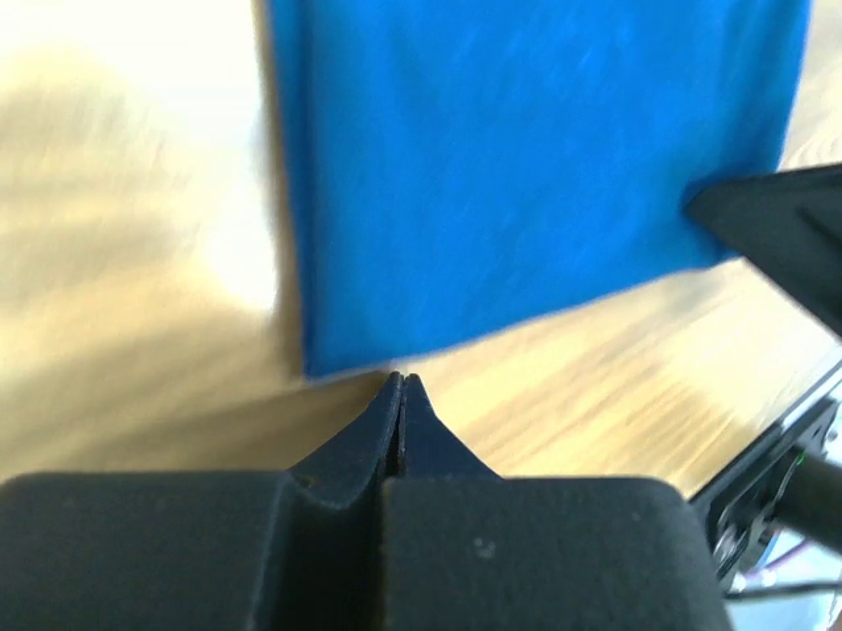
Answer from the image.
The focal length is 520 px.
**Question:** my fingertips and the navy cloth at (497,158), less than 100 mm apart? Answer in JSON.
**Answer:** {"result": true}

